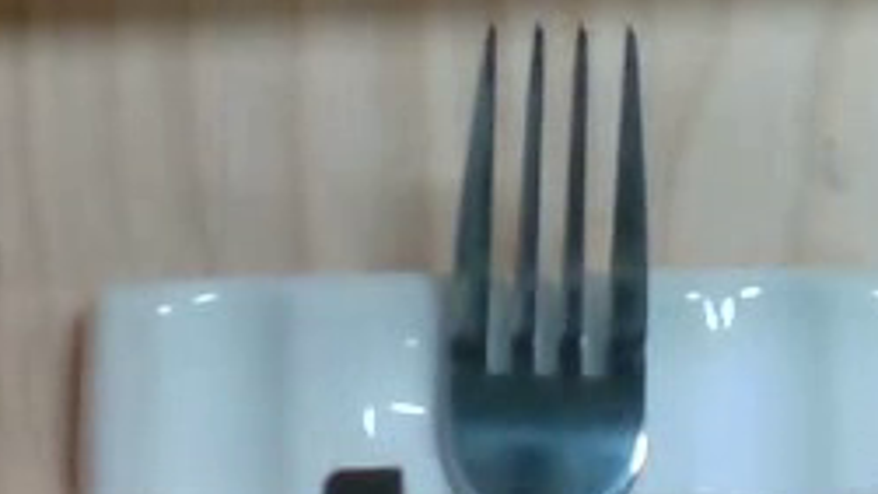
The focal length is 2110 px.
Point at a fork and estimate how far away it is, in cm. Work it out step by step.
Pixel: (543, 429)
Edges: (449, 385), (641, 385)
Apparent size = 641 - 449 = 192 px
Physical size ≈ 2.6 cm
Distance = focal length · physical size / apparent size = 2110 · 2.6 / 192 = 28.6 cm
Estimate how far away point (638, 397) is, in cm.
28.5
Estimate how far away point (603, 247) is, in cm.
29.3
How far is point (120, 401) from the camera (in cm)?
28.9
